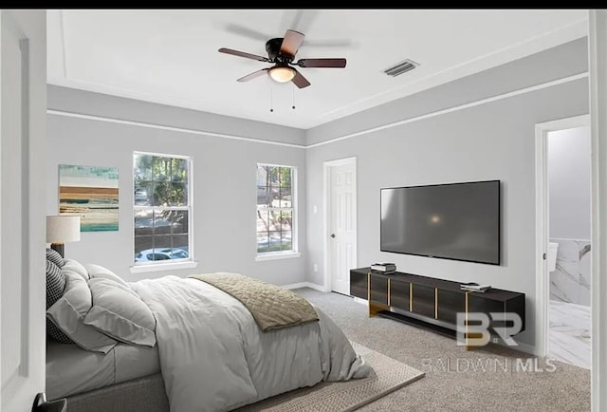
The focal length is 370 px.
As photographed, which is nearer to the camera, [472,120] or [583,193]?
[472,120]

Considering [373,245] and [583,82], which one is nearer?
[583,82]

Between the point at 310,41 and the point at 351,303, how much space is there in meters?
3.27

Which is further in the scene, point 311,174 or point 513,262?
point 311,174

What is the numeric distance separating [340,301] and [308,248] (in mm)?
1184

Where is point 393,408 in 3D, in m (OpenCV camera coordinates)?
(0.55, 1.25, 2.26)

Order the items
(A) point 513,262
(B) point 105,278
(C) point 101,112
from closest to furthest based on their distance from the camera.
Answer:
(B) point 105,278 < (A) point 513,262 < (C) point 101,112

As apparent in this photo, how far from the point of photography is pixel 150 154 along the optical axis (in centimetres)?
449

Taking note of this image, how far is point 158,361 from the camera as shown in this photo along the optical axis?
203cm

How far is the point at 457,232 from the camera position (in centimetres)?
366

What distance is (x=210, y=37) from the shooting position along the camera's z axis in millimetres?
2754

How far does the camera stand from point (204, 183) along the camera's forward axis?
4.85 m

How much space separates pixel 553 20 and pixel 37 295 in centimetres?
118

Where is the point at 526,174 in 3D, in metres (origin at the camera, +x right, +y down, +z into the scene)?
(1.94, -0.28, 3.18)

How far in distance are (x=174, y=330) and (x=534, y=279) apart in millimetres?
2895

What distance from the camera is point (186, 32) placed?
8.72ft

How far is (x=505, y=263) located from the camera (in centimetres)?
332

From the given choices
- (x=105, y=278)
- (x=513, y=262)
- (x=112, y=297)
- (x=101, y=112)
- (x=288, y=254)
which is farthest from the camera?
(x=288, y=254)

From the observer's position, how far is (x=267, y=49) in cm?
289

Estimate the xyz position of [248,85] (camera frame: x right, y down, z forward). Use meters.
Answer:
(-0.58, -1.28, 3.91)

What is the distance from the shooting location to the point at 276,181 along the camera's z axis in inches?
223

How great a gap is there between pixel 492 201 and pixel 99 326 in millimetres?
3262

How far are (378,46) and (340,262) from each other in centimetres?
324
